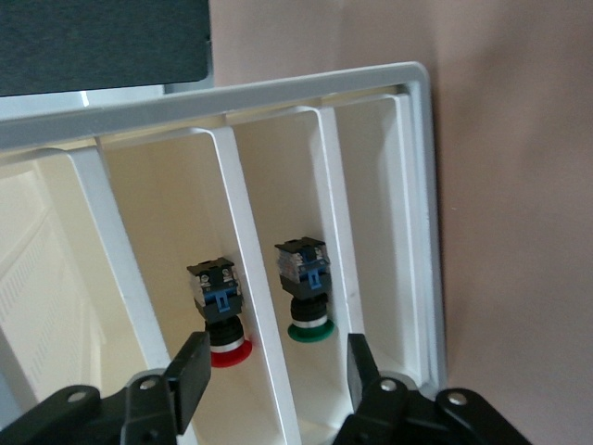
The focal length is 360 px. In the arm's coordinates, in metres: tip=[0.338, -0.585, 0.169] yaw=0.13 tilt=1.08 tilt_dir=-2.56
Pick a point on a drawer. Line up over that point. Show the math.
Drawer: pixel (278, 279)
Spot straight below the gripper: (503, 252)
Offset right in the picture ≈ -0.119 m
Offset up in the picture ≈ -0.051 m
Picture right, in the arm's axes = (cos(yaw), sin(yaw)) = (cos(0.13), sin(0.13)) = (0.992, 0.130)
Picture up, in the arm's axes = (-sin(yaw), cos(yaw)) = (-0.130, 0.992)
Move = offset right × picture right + offset up × picture up = -0.119 × (0.992, 0.130) + (-0.051) × (-0.130, 0.992) = (-0.111, -0.066) m
New position = tip + move = (0.338, -0.585) + (-0.111, -0.066) = (0.227, -0.651) m
Distance to move = √((-0.111)² + (-0.066)²) = 0.129 m
Lined up before the move (within 0.02 m)? 0.129 ≥ 0.02, so no
